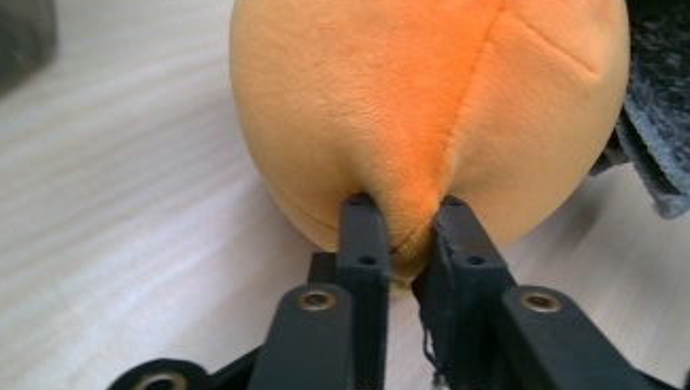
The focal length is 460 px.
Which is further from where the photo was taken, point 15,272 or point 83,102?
point 83,102

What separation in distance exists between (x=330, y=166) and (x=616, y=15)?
2.73 inches

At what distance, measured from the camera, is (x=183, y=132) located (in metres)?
0.189

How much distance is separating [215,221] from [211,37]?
0.376ft

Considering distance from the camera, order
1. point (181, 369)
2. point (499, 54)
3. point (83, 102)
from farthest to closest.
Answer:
point (83, 102), point (499, 54), point (181, 369)

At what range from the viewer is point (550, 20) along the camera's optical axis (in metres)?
0.095

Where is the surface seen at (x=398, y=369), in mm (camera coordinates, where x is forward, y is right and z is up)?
(147, 17, -57)

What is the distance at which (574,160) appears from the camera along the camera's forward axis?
10.6 centimetres

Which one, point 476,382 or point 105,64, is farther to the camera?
point 105,64

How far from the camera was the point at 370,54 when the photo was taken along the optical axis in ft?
0.284

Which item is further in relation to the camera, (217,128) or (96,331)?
(217,128)

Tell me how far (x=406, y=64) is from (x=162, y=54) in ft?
0.524

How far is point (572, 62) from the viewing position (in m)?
0.097

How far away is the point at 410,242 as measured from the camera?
9.2 cm

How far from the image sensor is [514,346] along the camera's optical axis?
6.3 centimetres

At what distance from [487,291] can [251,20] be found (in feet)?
0.233

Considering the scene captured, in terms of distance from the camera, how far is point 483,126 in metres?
0.094

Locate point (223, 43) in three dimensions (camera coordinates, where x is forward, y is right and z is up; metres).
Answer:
(0.234, -0.061, 0.076)

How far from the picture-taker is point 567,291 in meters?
0.187

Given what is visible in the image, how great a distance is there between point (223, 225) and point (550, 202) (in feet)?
0.360

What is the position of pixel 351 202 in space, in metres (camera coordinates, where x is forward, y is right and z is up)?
(0.097, 0.001, -0.002)

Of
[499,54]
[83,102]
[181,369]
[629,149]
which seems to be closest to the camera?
[181,369]

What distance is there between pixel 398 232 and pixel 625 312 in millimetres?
149
